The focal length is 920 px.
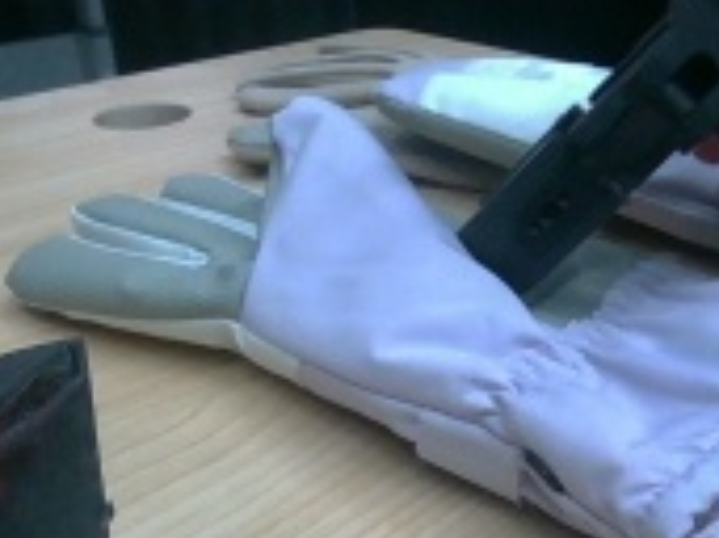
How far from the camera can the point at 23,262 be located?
28.7cm

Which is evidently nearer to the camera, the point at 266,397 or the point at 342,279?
the point at 342,279

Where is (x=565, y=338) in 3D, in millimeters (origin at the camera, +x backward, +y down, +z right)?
(-201, 16, 47)

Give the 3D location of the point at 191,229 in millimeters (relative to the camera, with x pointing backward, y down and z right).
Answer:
(-283, -11, -49)

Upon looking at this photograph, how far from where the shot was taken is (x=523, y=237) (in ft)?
0.74

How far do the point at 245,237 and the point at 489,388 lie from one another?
0.363ft

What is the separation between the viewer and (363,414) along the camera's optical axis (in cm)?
21.4

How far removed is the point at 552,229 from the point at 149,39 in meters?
1.20

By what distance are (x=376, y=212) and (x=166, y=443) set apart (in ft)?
0.26

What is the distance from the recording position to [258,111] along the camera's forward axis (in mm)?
494

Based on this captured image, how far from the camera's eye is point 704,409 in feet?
0.57

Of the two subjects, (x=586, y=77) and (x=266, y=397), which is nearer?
(x=266, y=397)

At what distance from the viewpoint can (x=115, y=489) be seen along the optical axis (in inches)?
8.41

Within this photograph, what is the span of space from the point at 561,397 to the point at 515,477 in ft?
0.07

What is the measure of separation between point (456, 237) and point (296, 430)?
0.06 meters

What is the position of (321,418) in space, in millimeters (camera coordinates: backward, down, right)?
(-236, 39, -9)

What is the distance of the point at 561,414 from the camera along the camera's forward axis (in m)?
0.17

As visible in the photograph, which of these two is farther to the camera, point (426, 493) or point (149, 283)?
point (149, 283)

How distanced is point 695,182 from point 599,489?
163 millimetres

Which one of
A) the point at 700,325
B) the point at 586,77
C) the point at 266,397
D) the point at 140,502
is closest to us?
the point at 700,325

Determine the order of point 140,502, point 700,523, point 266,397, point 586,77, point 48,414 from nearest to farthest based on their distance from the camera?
point 48,414 → point 700,523 → point 140,502 → point 266,397 → point 586,77

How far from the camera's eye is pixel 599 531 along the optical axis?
17.7 cm

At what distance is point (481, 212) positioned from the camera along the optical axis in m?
0.23
